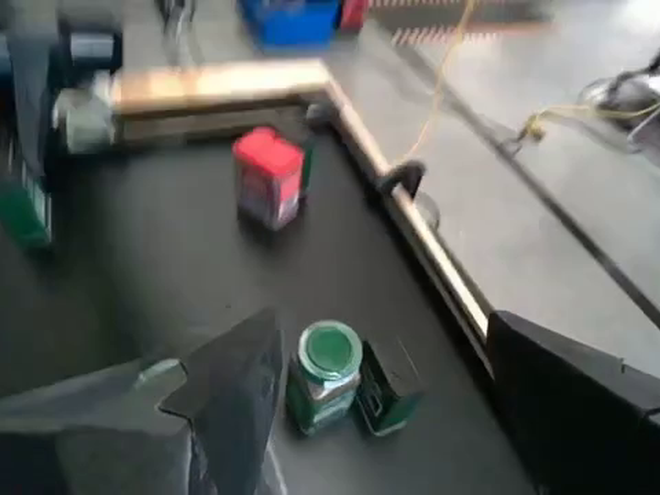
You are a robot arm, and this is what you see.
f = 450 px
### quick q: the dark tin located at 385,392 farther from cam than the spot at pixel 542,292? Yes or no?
no

